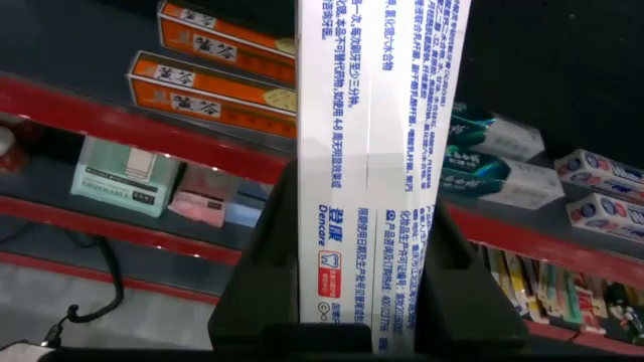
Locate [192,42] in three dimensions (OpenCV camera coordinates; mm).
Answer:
(-142, -165, 390)

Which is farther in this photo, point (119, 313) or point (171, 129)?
point (119, 313)

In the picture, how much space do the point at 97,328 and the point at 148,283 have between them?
206 mm

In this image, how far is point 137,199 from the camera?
2.255 feet

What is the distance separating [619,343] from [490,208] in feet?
2.79

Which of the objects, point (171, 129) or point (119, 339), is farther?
point (119, 339)

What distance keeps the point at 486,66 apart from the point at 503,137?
0.671 feet

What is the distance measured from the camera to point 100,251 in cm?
100.4

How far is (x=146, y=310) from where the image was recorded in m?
1.07

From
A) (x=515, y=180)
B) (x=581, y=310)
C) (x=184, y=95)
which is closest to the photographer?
(x=184, y=95)

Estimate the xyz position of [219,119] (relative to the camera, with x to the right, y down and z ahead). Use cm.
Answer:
(-10.2, -6.9, 36.1)

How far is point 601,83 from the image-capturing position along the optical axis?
1.908 ft

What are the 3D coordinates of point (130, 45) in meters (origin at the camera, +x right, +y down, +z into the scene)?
(-0.213, -0.160, 0.387)

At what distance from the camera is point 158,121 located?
1.145 ft

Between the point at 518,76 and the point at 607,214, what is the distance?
0.919 feet

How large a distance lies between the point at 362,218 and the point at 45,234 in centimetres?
122.2

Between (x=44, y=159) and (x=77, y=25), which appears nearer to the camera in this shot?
(x=77, y=25)

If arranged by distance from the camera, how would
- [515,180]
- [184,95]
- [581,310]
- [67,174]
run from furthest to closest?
[581,310] → [67,174] → [515,180] → [184,95]

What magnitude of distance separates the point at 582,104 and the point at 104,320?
134.8 centimetres

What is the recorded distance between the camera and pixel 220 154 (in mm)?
367

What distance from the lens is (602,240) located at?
18.45 inches

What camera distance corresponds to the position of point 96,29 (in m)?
0.39

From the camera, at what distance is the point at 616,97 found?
0.60 meters
